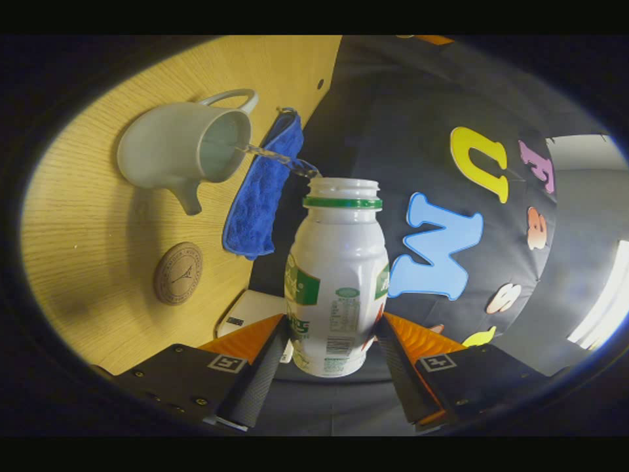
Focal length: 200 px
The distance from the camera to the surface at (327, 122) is 48 centimeters.
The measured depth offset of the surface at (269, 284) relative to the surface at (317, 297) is 42 centimeters.
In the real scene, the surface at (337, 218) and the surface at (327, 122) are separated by 53 centimeters, point to point.
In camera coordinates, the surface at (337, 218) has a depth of 10 centimeters.
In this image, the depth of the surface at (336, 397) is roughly 48 centimeters.
